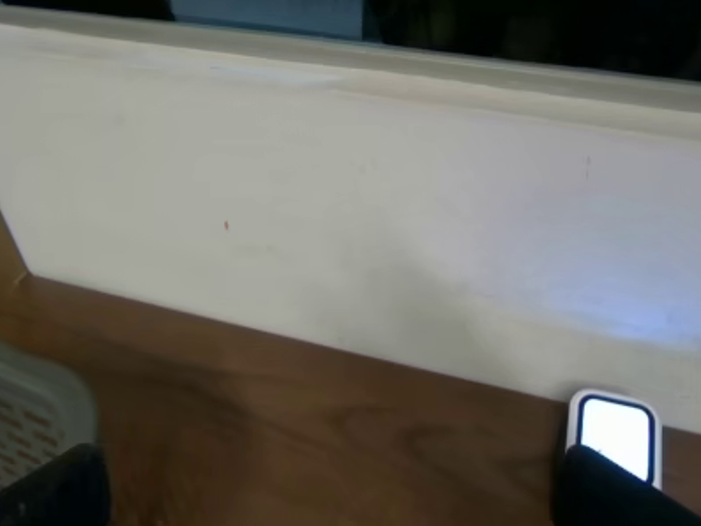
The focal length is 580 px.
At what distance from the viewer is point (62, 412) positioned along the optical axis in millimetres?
349

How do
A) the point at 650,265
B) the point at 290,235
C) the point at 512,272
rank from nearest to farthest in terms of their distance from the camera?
the point at 650,265 → the point at 512,272 → the point at 290,235

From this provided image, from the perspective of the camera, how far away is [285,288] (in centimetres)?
70.9

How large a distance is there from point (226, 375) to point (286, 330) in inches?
3.85

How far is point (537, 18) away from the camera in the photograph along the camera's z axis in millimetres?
501

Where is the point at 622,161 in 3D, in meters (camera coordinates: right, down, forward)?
(0.228, -0.085, 0.491)

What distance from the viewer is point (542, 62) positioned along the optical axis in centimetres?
52.2

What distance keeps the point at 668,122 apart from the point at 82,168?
610 millimetres

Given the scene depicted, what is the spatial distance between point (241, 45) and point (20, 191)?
39.3 centimetres

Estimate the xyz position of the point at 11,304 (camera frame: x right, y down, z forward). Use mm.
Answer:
(-487, 60, 798)

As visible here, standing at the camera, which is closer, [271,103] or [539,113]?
[539,113]

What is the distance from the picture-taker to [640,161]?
0.49 metres

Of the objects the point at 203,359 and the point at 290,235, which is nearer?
the point at 290,235

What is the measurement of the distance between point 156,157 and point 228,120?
11.2 centimetres

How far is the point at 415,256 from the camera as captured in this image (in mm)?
618

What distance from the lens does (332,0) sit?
20.93 inches

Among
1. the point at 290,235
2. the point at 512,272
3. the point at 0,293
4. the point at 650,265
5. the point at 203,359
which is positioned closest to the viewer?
the point at 650,265

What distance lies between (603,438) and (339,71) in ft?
1.44

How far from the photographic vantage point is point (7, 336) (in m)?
0.75

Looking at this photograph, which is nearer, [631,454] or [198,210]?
[631,454]

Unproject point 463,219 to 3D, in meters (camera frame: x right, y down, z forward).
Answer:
(0.111, -0.042, 0.572)

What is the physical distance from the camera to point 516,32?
512 mm

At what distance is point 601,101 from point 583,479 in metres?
0.46
